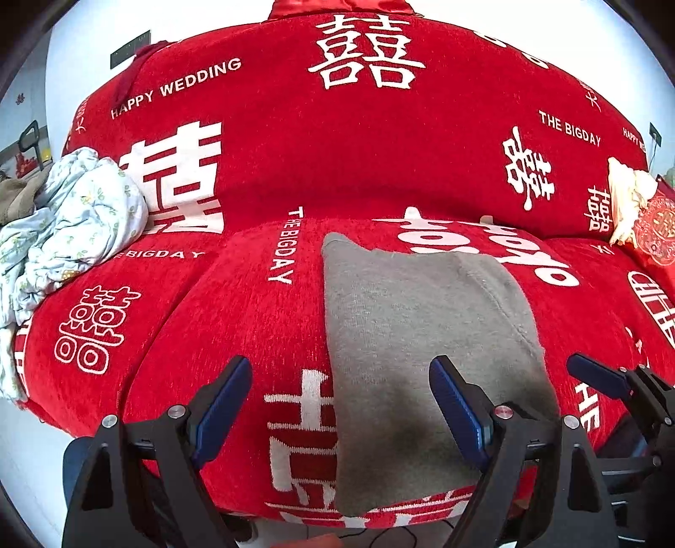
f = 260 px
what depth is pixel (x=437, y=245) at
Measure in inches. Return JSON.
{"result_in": 16.5}
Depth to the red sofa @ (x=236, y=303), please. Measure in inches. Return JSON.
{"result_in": 11.8}
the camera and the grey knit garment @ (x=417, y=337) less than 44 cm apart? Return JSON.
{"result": true}
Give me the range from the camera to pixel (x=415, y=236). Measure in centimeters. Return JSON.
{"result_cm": 45.3}
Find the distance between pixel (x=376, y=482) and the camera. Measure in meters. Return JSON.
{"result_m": 0.114}
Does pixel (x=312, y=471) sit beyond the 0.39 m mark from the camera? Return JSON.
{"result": false}
